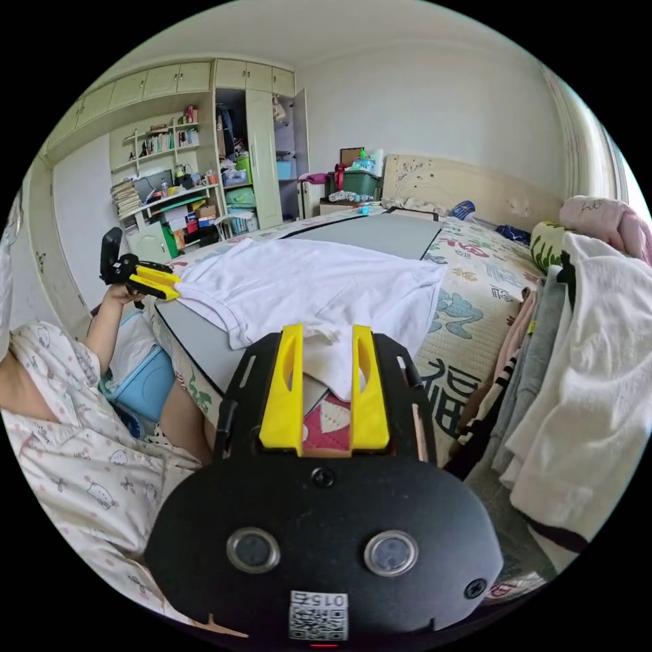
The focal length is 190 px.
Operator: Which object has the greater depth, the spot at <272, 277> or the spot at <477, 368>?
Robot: The spot at <272, 277>.
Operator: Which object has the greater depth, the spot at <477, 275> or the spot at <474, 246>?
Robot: The spot at <474, 246>.
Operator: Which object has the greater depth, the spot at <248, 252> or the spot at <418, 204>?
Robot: The spot at <418, 204>.
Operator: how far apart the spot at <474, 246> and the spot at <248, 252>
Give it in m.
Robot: About 1.038 metres.
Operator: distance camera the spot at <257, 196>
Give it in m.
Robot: About 2.667 metres.
